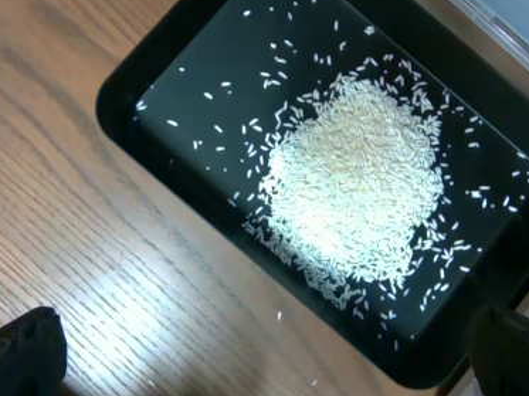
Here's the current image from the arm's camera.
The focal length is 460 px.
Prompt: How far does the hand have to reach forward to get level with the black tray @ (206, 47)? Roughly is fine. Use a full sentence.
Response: Depth-wise, along the approach, the black tray @ (206, 47) lies in front of the fingers by 10 inches.

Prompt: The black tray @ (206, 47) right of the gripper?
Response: No.

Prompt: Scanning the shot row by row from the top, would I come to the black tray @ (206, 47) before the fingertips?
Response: Yes.

